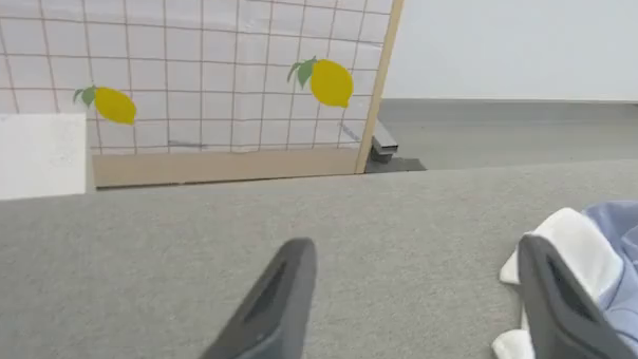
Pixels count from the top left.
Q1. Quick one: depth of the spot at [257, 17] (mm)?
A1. ~756 mm

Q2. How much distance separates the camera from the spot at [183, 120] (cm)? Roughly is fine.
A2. ~82 cm

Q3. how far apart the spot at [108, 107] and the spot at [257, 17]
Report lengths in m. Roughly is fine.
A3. ~0.24 m

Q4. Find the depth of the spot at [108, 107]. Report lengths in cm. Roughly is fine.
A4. ~77 cm

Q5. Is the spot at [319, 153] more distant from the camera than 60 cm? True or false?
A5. true

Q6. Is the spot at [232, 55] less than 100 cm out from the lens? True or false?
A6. true

